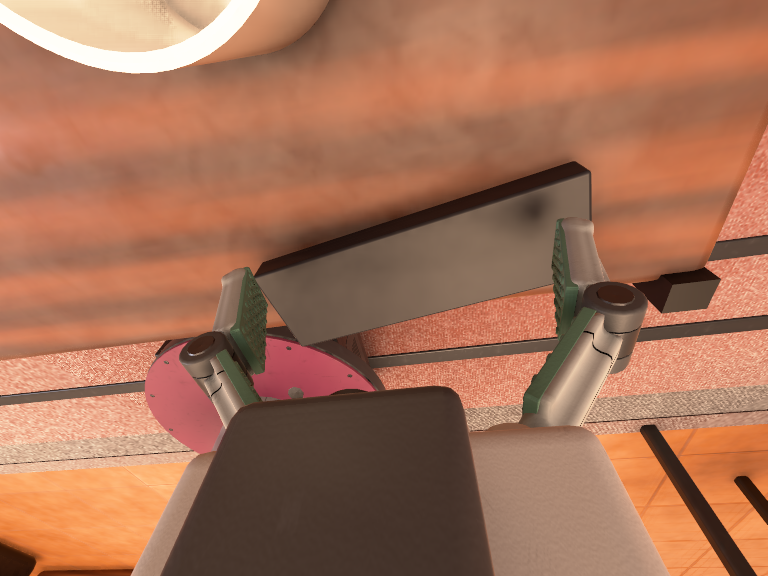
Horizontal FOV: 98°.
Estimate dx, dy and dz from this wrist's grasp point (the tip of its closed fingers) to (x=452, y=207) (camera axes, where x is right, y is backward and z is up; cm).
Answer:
(2.8, -1.1, 3.0)

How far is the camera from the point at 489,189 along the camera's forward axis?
0.170 m

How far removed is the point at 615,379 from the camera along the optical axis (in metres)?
0.893

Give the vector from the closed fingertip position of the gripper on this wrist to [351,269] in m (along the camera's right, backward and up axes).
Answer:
(-0.024, -0.026, 0.000)

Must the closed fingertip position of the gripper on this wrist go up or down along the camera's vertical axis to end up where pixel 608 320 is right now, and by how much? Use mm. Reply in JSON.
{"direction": "down", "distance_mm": 20}

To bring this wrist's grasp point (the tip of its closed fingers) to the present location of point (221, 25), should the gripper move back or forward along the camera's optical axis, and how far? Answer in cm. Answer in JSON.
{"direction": "back", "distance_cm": 8.6}

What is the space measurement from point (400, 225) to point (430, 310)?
56mm

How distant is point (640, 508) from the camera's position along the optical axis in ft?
4.666

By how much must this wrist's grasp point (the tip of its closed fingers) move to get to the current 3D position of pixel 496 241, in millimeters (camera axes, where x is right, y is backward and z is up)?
(51, -13, 13)

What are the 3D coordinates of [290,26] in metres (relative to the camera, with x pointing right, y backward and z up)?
(-0.030, -0.106, 0.083)

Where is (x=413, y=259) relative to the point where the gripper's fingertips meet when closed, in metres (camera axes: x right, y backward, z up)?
(0.009, -0.021, 0.005)

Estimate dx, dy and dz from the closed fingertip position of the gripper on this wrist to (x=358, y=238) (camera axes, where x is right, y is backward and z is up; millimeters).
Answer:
(-20, -22, 16)

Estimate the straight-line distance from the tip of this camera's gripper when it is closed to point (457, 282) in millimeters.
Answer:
46

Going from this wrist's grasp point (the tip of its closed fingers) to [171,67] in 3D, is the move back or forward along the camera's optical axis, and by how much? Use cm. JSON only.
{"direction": "back", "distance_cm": 8.0}

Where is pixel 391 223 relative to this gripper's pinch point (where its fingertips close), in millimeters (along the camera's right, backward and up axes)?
(-2, -22, 24)

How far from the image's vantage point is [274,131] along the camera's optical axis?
160 millimetres

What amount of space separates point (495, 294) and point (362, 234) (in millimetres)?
83

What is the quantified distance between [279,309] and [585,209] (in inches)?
6.81

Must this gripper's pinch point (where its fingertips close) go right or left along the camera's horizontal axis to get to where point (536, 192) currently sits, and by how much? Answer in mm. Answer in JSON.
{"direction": "right", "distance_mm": 65}

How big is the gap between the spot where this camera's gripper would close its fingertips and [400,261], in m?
0.022
